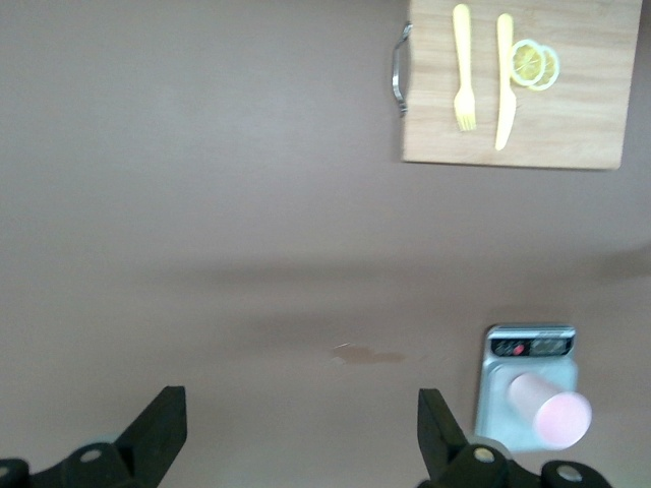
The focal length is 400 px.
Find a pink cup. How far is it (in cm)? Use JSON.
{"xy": [559, 416], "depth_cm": 52.1}
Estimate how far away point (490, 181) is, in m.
0.57
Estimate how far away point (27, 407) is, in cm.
52.8
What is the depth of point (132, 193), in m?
0.50
